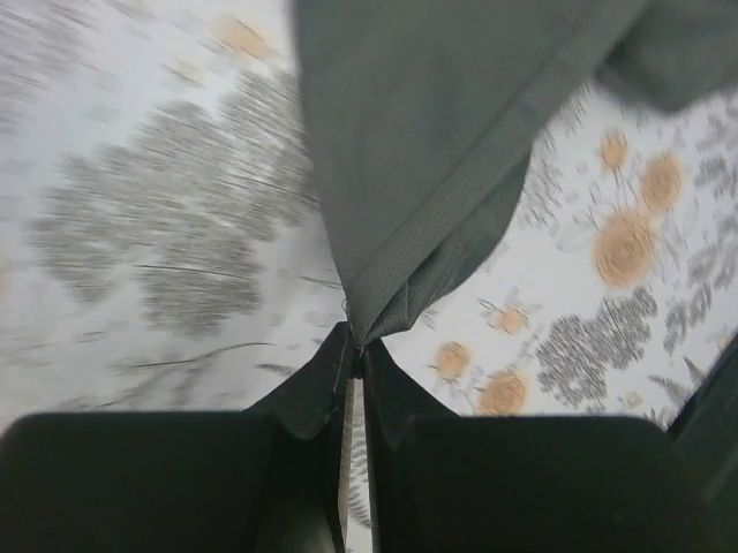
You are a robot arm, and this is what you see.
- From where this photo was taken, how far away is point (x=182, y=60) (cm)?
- Approximately 17.4 centimeters.
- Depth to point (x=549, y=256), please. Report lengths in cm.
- The depth is 23.5 centimeters.
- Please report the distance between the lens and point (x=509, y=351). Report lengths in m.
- I'd say 0.238 meters.
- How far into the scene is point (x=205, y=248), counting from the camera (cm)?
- It's 18.8 centimeters away.
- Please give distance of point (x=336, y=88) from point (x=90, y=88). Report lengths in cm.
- About 9.4 centimeters apart.
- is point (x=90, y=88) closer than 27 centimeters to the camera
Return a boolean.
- True
